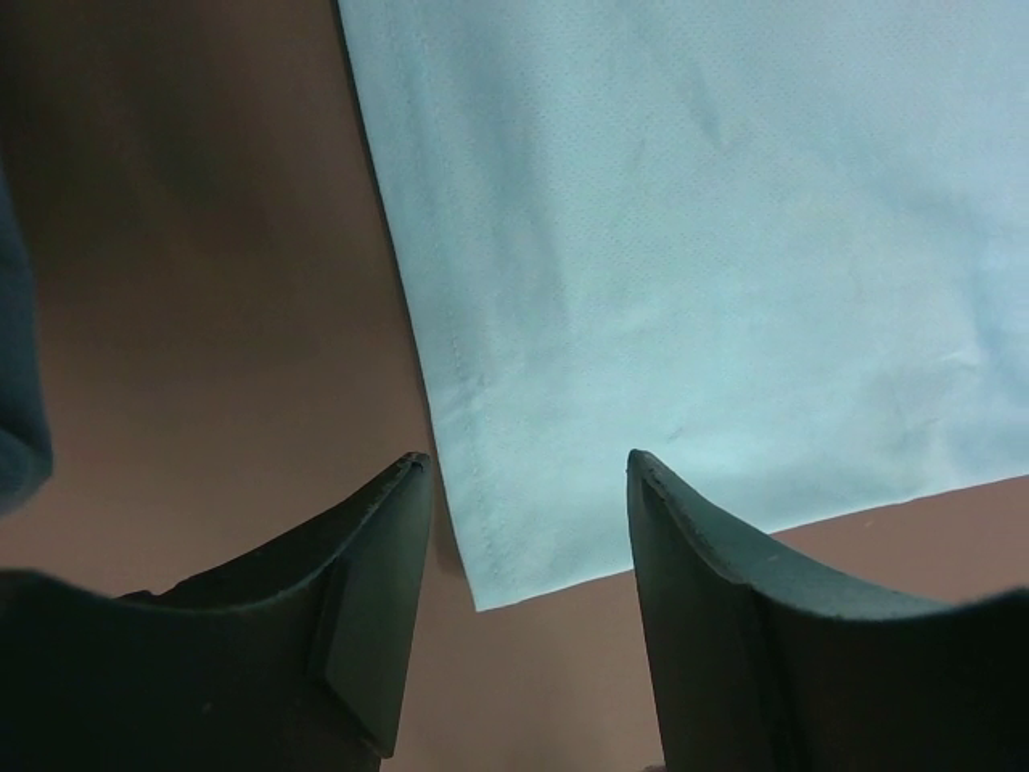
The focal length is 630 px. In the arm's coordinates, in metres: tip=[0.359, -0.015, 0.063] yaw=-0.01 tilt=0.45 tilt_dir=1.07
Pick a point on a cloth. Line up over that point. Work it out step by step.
Cloth: pixel (713, 234)
Spot straight below the gripper: (493, 379)
Gap right in the picture: about 0.066 m
Gap up in the picture: about 0.040 m
Picture right, in the arm's axes = (cos(yaw), sin(yaw)) = (cos(-0.01), sin(-0.01)) = (1.000, -0.010)
Picture up, in the arm's axes = (-sin(yaw), cos(yaw)) = (0.010, 1.000)
Move = gap right * picture right + gap up * picture up = 0.066 * (1.000, -0.010) + 0.040 * (0.010, 1.000) = (0.066, 0.039) m
Goal = tip + move = (0.359, -0.015) + (0.066, 0.039) = (0.425, 0.024) m
Length of the move = sqrt(0.066^2 + 0.039^2) = 0.077 m
Lined up to begin with (within 0.02 m)? 0.077 >= 0.02, so no
